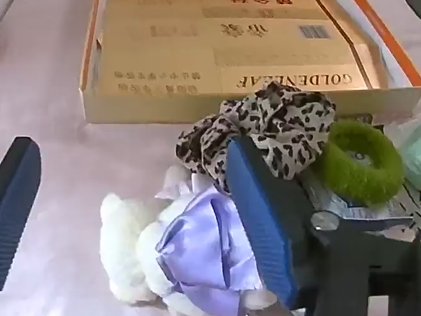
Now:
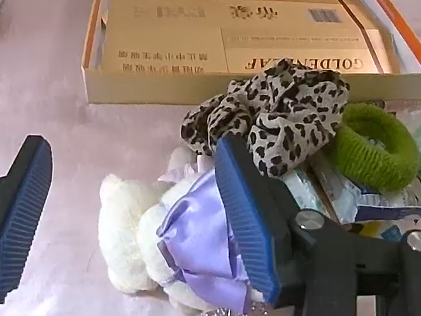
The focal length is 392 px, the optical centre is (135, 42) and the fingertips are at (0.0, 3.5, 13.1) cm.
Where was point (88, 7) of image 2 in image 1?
[84, 27]
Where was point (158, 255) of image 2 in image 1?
[157, 269]
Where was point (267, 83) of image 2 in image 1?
[257, 104]
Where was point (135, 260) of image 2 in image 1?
[135, 273]
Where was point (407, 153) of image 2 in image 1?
[392, 167]
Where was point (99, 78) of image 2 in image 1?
[96, 98]
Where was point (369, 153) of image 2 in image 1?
[355, 169]
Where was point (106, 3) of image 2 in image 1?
[101, 23]
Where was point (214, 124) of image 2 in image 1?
[207, 144]
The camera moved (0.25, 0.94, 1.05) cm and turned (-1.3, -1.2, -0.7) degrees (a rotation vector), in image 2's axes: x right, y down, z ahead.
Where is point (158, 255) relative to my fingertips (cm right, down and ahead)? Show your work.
Same point in image 1: (157, 269)
Lens distortion: too large to triangulate
Depth ≈ 14.6 cm
Right of the camera ≈ 1.0 cm
Down from the camera ≈ 8.9 cm
Offset = (right, down, depth) - fingertips = (1.0, 8.9, 14.6) - (0.0, 3.5, 13.1) = (1.0, 5.4, 1.5) cm
Between the fingers? no
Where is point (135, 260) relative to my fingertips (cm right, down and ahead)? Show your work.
Same point in image 1: (135, 273)
Lens distortion: too large to triangulate
Depth ≈ 17.3 cm
Right of the camera ≈ 0.0 cm
Down from the camera ≈ 10.8 cm
Offset = (right, down, depth) - fingertips = (0.0, 10.8, 17.3) - (0.0, 3.5, 13.1) = (0.0, 7.3, 4.2) cm
Between the fingers? no
